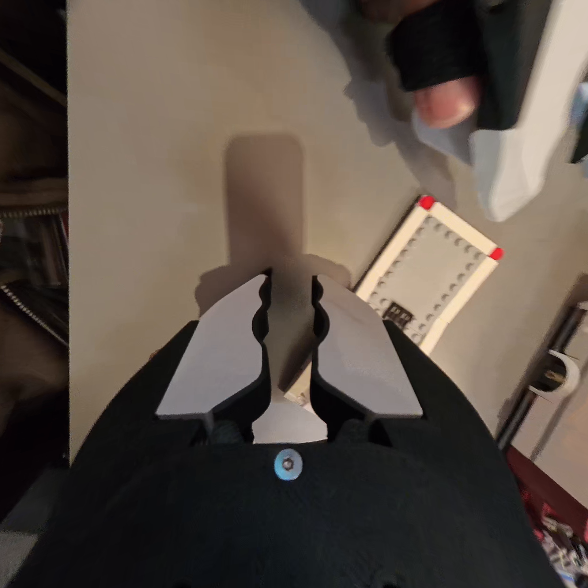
If I drew a straight line from the spot at [89, 228] to the spot at [266, 226], how long would it be?
[1] 5.8 cm [2] 2.9 cm [3] 1.5 cm [4] 11.3 cm
Answer:
4
How far off is the spot at [89, 228] from whoever took this picture?
[1] 10.3 cm [2] 15.7 cm
Answer:
2
Depth-wise, the spot at [308, 148] or the spot at [68, 401]: which comes first?
[1] the spot at [68, 401] [2] the spot at [308, 148]
Answer:
2
